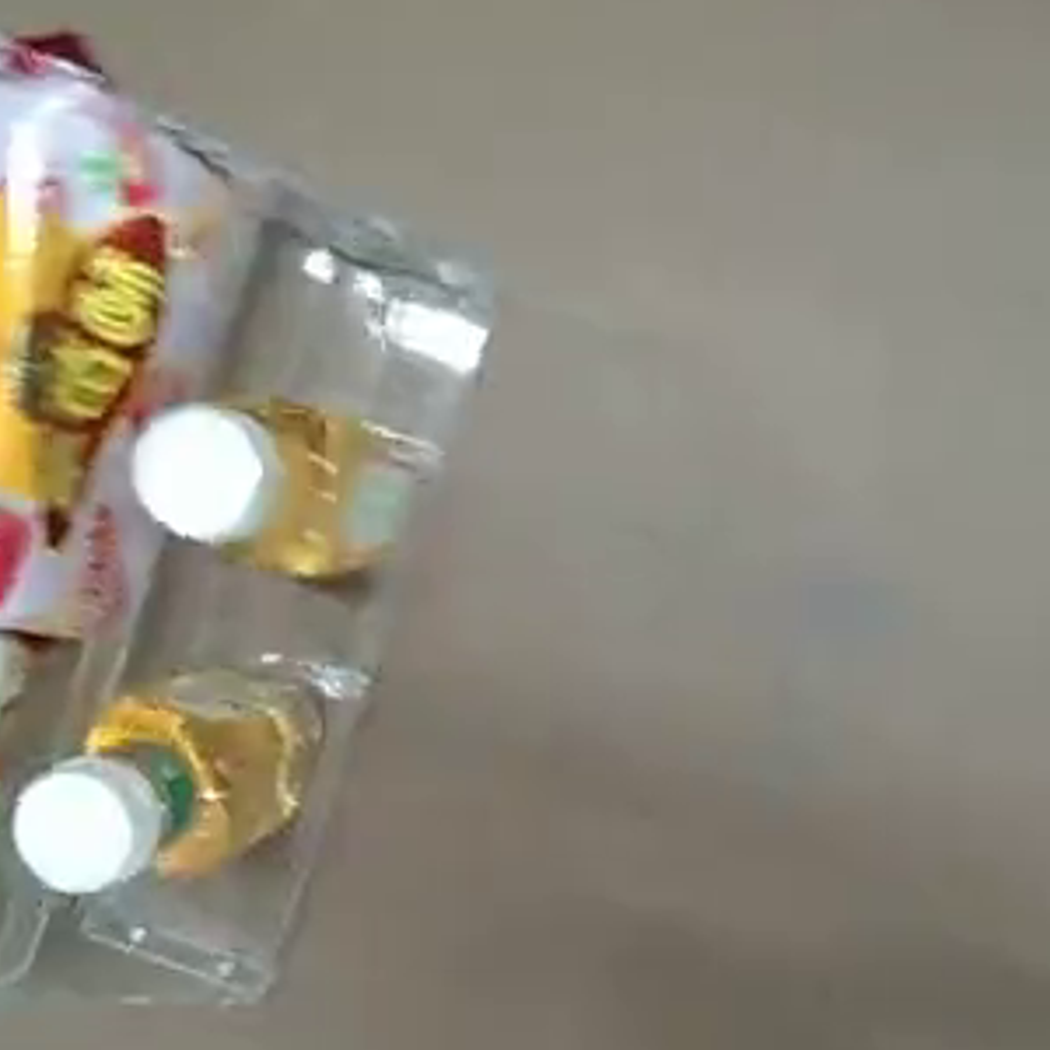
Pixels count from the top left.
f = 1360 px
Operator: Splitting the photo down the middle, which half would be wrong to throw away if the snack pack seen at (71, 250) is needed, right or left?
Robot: left
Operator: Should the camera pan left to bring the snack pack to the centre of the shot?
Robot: yes
